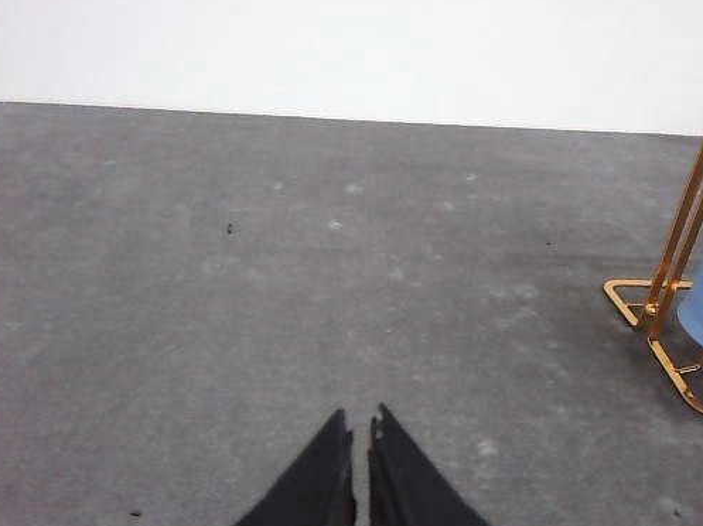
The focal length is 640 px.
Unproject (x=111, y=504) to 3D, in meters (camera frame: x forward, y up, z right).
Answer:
(0.252, -0.094, -0.094)

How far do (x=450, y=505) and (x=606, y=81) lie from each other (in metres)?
0.697

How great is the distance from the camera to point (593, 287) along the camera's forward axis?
422 millimetres

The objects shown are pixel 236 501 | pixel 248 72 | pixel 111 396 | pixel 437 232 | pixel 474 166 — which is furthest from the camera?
pixel 248 72

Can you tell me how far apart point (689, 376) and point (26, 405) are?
333mm

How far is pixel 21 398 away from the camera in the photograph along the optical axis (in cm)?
30.1

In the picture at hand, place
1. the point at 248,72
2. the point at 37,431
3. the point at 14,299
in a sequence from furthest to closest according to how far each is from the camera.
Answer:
the point at 248,72 → the point at 14,299 → the point at 37,431

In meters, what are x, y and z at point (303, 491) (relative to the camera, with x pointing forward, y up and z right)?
(0.091, -0.033, -0.007)

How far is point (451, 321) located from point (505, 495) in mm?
127

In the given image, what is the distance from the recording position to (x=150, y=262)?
41.5 centimetres

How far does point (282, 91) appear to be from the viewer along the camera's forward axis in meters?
0.689

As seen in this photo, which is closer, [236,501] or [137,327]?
[236,501]

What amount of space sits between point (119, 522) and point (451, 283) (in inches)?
9.63

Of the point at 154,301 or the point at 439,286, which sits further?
the point at 439,286

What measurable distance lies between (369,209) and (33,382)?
0.906ft

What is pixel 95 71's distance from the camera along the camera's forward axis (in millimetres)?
674

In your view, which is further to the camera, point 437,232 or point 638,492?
point 437,232

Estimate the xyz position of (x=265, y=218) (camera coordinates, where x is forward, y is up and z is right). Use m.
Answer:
(0.482, 0.033, -0.064)

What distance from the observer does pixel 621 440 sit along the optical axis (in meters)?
0.299

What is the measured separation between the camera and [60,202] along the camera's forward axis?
0.482m

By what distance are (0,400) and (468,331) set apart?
0.790ft

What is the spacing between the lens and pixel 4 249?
16.43 inches

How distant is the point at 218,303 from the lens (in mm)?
378
